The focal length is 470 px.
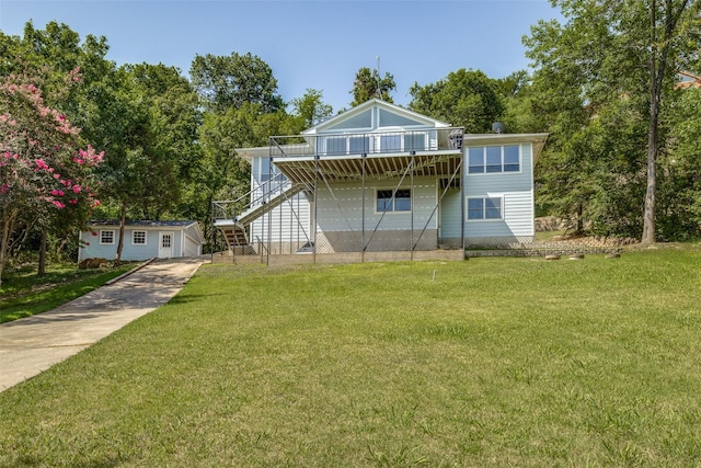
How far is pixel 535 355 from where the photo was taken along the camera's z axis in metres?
5.68

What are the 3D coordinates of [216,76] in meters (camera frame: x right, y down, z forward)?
(-15.54, -18.27, 54.00)

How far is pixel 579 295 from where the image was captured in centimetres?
1009

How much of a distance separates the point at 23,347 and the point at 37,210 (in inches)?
297

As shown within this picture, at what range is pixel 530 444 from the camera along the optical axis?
346 cm

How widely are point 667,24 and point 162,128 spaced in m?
27.0

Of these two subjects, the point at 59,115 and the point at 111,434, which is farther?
the point at 59,115

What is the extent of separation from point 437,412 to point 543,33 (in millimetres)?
23457

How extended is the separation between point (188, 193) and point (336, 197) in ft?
62.0

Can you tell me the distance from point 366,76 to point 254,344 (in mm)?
44496

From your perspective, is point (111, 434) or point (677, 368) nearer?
point (111, 434)

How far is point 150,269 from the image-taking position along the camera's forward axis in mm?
20516

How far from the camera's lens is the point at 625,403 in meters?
4.12

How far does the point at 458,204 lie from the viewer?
75.0 ft

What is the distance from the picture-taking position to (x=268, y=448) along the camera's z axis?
11.5 feet

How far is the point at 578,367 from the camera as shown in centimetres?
518

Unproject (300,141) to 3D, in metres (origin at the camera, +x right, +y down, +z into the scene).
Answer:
(-3.60, -6.64, 33.66)

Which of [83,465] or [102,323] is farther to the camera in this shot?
[102,323]

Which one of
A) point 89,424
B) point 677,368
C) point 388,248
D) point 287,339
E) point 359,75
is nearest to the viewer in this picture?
point 89,424

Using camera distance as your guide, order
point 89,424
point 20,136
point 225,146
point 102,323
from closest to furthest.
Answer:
point 89,424 → point 102,323 → point 20,136 → point 225,146

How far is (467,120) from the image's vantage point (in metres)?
39.6

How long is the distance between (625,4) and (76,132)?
22.2 metres

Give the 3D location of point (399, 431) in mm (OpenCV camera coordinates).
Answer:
(389, 1575, 3725)
